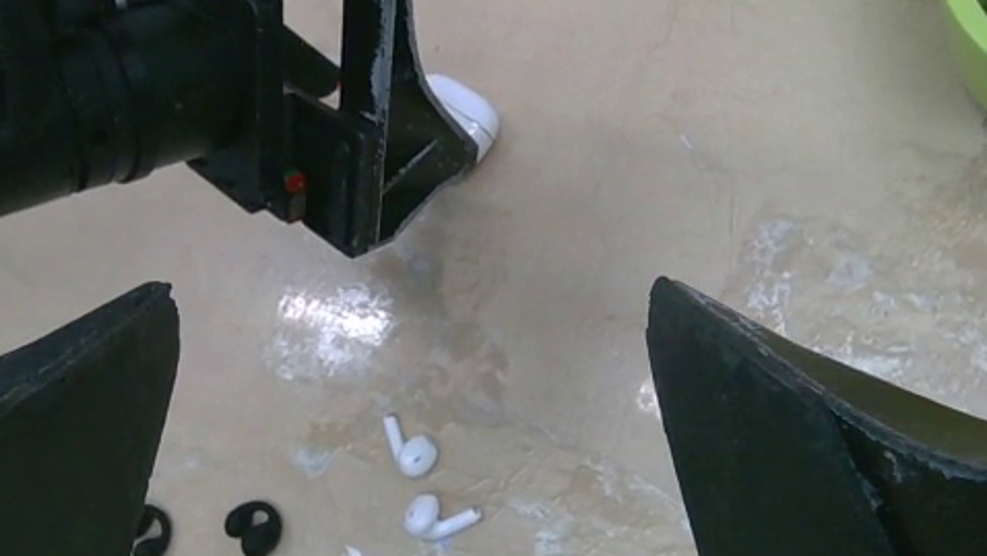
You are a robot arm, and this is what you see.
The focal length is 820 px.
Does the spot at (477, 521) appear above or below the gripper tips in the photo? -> below
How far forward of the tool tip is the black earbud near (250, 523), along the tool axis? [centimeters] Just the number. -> 4.1
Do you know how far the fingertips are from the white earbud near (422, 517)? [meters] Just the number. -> 0.225
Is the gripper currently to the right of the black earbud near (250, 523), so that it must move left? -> yes
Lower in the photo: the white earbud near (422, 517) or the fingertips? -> the white earbud near (422, 517)
